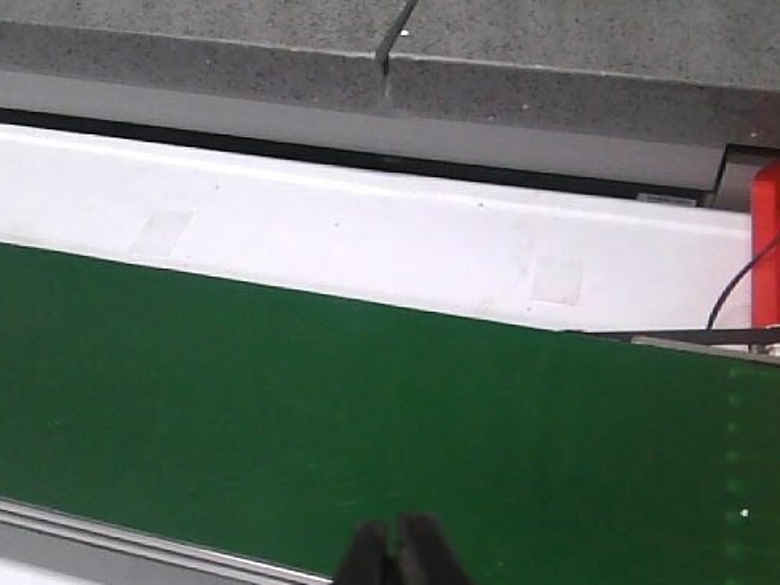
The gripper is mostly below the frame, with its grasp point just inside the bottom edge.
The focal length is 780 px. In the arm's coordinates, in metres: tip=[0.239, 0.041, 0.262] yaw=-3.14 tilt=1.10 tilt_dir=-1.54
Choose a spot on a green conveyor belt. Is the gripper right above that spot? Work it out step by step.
Green conveyor belt: pixel (614, 486)
Spot straight below the gripper: below the picture
Error right in the picture: about 0.076 m
Error up in the picture: about 0.127 m
Picture right, in the arm's axes = (cos(yaw), sin(yaw)) = (cos(-3.14), sin(-3.14)) = (-1.000, -0.002)
Picture up, in the arm's axes = (-sin(yaw), cos(yaw)) = (0.002, -1.000)
Move = error right * picture right + error up * picture up = 0.076 * (-1.000, -0.002) + 0.127 * (0.002, -1.000) = (-0.076, -0.127) m
New position = tip + move = (0.239, 0.041) + (-0.076, -0.127) = (0.163, -0.086) m
Distance to move = sqrt((-0.076)^2 + (-0.127)^2) = 0.148 m
Lined up (within 0.02 m)? 0.148 >= 0.02, so no
